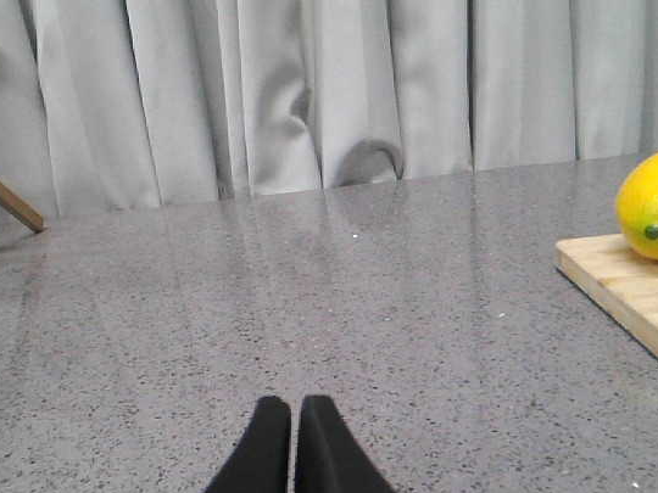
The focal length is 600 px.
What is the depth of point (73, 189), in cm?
74.3
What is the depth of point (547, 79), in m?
0.68
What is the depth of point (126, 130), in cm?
71.8
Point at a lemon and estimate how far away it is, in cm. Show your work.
Location: (651, 197)
Edge pixels: (650, 157), (650, 257)
Apparent span = 257 - 157 = 100 px
Physical span ≈ 6.1 cm
Depth = focal length × physical span / apparent span = 600 × 6.1 / 100 = 36.6 cm
